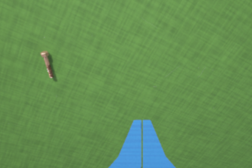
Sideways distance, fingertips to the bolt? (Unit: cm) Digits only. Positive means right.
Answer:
-9.3
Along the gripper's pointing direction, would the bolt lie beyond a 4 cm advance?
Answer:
Yep
